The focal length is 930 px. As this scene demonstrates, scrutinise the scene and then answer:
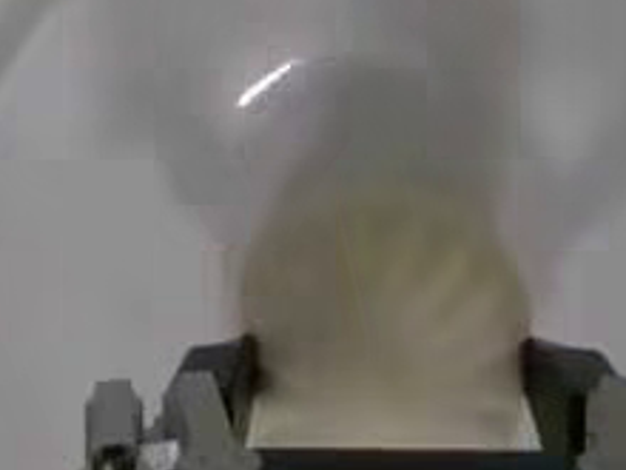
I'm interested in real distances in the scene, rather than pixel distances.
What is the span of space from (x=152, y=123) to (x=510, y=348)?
107 millimetres

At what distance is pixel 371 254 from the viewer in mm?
233

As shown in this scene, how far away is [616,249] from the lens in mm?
263

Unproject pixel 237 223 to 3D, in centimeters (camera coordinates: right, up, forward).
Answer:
(-2.0, 0.4, 25.4)

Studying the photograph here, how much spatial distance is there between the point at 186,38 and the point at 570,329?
0.440 ft

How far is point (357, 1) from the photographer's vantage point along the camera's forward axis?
0.791ft

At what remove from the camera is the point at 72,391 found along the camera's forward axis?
0.26m

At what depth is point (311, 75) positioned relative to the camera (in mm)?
247

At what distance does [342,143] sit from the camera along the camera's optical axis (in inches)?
9.93

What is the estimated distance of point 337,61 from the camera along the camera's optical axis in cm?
24.7

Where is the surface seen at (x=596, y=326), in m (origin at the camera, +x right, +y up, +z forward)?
(0.081, -0.026, 0.267)

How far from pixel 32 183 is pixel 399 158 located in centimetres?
9.6

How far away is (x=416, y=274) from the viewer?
0.762 feet

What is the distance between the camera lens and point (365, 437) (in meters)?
0.23

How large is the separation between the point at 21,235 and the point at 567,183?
14.7 centimetres

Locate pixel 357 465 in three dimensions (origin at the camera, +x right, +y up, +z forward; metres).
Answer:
(0.008, -0.039, 0.165)
